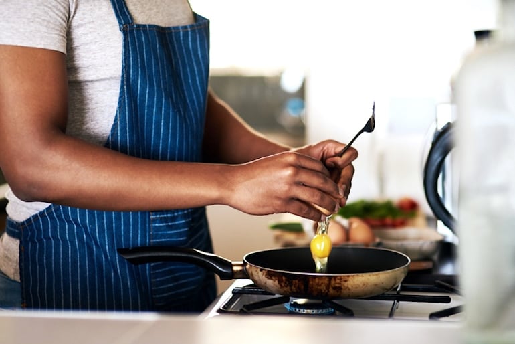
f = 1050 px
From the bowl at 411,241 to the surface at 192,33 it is 0.58 metres.
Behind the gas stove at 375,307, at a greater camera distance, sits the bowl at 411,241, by 0.44 metres.
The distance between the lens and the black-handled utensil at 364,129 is 1.61 metres.
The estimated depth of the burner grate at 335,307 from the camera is 1.52 metres.
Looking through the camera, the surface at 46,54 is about 1.52 metres away.
